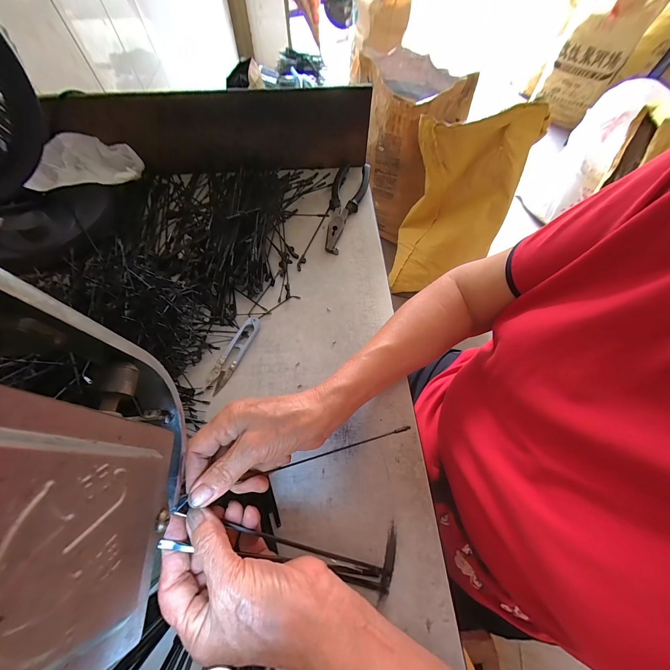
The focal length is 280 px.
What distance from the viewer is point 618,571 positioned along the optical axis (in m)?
0.16

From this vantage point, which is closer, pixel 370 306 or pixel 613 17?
pixel 370 306

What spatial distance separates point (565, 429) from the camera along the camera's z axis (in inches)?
7.71

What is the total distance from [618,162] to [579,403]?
1.49 metres

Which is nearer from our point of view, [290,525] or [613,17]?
[290,525]

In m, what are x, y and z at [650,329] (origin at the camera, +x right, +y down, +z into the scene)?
(0.185, -0.003, 0.166)

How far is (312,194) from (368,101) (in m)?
0.15

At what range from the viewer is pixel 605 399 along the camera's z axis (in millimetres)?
179

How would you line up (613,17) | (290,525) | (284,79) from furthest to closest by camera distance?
(613,17) > (284,79) > (290,525)

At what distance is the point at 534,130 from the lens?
2.569 feet

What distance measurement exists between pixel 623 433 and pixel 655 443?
1.3cm

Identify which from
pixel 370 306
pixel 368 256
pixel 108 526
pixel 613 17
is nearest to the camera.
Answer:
pixel 108 526

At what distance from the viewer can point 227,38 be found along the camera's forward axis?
65.68 inches

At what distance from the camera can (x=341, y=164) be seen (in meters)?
0.51

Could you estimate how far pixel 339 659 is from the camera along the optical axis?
0.16 meters

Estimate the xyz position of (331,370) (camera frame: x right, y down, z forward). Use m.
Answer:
(-0.004, 0.042, 0.341)

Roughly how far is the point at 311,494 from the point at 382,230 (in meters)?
1.28

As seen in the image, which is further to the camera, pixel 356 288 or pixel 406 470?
pixel 356 288

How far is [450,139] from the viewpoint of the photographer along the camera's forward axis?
78.6 cm

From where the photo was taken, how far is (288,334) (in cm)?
35.8

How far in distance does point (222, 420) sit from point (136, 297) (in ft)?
0.60

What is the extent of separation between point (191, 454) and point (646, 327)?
1.040ft

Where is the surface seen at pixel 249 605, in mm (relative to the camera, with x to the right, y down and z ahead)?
(-51, 161, 168)
